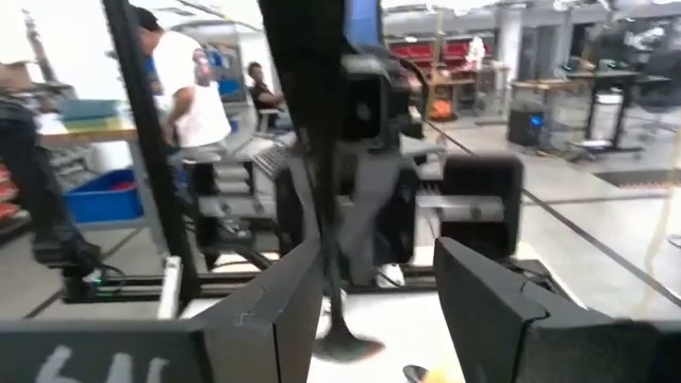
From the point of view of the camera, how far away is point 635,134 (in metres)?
4.205

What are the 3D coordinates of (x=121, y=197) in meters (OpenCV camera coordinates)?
(-1.416, 0.026, 2.169)

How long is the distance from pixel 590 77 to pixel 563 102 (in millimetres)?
398

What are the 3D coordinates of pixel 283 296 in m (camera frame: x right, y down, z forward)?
(-0.012, 0.020, 0.066)

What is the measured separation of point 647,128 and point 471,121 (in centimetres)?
219.9

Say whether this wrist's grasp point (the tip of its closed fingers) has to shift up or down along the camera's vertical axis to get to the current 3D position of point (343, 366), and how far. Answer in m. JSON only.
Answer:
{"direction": "down", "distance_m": 0.256}

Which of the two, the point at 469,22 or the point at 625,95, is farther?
the point at 469,22

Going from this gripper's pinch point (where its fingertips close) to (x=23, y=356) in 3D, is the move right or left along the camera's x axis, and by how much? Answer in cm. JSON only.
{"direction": "left", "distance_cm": 4.4}

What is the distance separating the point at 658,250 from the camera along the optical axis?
2226 mm

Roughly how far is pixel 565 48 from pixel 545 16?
0.517 m

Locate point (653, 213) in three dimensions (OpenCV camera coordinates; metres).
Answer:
(2.467, 0.160, 2.720)

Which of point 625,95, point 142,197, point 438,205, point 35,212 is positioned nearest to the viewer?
point 438,205

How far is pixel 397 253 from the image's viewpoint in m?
0.165

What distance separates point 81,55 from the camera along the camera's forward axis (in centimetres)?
347.5

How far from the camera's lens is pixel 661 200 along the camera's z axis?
2.939 metres

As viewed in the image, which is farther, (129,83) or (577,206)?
(577,206)

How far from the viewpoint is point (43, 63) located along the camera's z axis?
133.95 inches

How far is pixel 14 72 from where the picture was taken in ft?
9.743

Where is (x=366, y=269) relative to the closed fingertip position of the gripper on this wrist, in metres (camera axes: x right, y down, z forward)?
(-0.001, 0.017, 0.050)

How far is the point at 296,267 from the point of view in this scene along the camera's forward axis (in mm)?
81

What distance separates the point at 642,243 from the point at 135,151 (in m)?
3.357

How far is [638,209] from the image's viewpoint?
110.97 inches

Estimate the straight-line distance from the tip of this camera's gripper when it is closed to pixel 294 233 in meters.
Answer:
0.097

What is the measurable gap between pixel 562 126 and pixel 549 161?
58.4 centimetres

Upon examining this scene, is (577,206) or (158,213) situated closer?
(158,213)

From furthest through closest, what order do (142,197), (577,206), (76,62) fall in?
(76,62) > (577,206) > (142,197)

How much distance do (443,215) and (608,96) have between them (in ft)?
16.960
